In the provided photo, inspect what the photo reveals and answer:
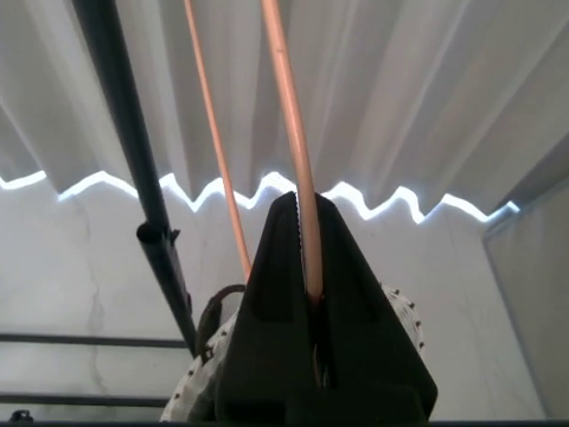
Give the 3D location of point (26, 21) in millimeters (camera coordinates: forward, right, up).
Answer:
(776, -541, 402)

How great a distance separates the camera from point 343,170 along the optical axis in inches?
46.03

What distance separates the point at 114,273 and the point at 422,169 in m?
0.941

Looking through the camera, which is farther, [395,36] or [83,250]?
[83,250]

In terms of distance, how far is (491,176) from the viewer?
1125 millimetres

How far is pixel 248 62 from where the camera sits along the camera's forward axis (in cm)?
83.4

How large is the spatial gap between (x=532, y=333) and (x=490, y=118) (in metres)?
0.622

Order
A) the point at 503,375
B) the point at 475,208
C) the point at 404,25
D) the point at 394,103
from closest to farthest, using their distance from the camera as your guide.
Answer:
the point at 404,25, the point at 394,103, the point at 503,375, the point at 475,208

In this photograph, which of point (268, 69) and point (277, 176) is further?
point (277, 176)

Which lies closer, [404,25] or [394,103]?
[404,25]

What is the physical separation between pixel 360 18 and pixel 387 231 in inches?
27.64

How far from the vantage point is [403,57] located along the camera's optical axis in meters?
0.828

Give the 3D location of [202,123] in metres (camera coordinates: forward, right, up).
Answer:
(0.994, -0.215, 0.233)

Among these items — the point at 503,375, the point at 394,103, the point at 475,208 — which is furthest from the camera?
the point at 475,208

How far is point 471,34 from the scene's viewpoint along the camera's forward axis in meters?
0.769

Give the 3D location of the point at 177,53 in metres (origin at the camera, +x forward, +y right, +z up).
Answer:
(0.814, -0.231, 0.343)

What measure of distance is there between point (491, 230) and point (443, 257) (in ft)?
0.626

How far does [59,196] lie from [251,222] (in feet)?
2.000

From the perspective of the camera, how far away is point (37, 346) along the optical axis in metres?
0.964

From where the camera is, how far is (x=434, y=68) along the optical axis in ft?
2.720

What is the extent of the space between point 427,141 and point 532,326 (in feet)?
1.983

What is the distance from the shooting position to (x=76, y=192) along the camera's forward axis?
3.880ft

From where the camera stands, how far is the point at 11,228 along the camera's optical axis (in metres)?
1.107
